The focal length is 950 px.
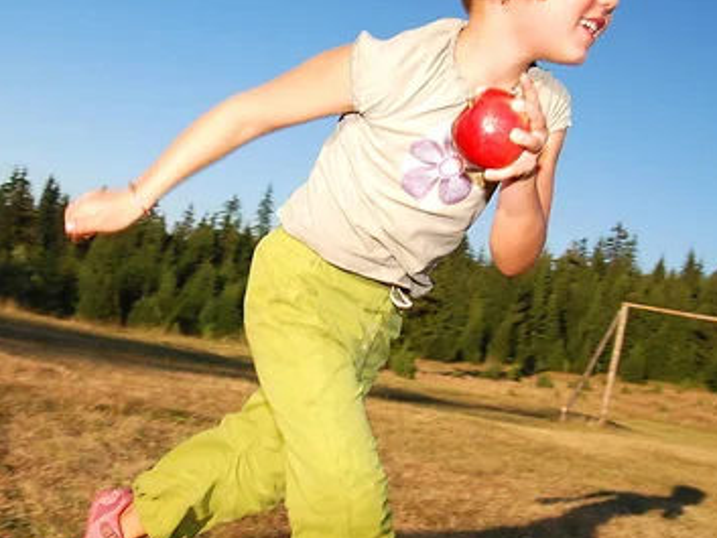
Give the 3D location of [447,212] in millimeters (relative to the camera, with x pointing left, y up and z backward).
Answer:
(-197, 126, -2122)

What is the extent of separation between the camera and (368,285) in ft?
7.24

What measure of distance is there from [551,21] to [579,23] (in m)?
0.07

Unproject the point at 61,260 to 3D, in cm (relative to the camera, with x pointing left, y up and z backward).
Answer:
(1083, 30, -3430)

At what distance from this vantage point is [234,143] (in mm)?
2120

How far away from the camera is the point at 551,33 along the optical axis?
2081mm

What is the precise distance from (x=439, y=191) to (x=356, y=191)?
19 centimetres

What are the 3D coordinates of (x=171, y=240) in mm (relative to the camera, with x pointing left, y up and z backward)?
(7597, 1156, -38385)

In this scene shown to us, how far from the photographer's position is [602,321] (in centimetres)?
3228

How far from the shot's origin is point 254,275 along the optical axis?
2.28 metres

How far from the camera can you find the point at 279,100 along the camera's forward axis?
6.95 feet

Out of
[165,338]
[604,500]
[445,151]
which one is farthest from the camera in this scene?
[165,338]

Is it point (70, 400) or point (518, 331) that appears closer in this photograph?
point (70, 400)

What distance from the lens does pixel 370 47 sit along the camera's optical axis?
2.13 m

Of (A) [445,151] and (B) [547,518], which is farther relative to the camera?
(B) [547,518]

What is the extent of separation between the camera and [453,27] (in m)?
2.22

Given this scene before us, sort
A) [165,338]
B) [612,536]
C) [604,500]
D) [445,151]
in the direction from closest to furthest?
[445,151], [612,536], [604,500], [165,338]

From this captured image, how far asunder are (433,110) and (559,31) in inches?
12.4

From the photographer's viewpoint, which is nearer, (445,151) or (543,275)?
(445,151)

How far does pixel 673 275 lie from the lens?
36.6 meters

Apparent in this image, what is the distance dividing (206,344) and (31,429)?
26259mm

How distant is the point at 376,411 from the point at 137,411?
3.87 metres

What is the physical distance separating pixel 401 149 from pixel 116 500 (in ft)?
4.01
